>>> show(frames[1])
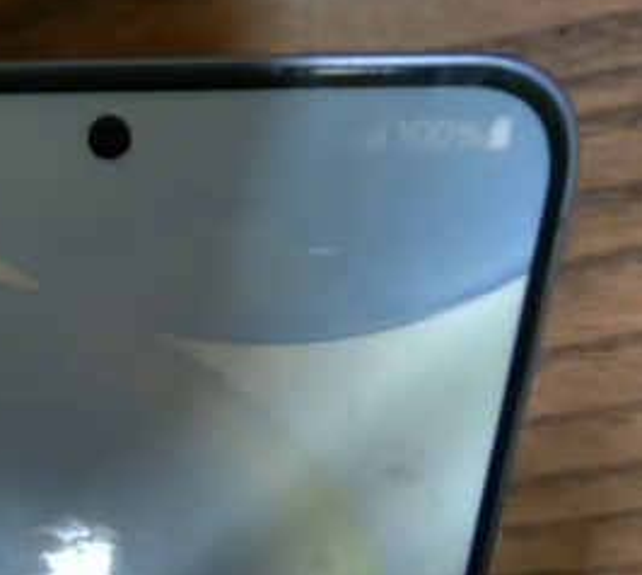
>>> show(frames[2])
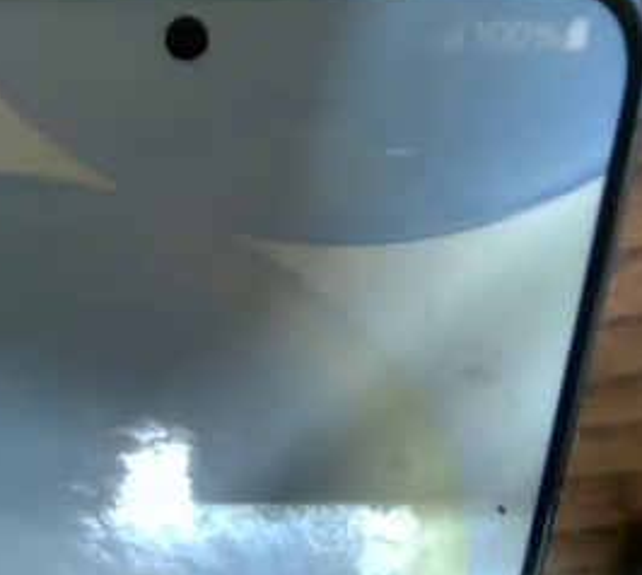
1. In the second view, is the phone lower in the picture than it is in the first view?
No.
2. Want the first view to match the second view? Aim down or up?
Down.
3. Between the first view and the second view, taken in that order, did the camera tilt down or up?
Down.
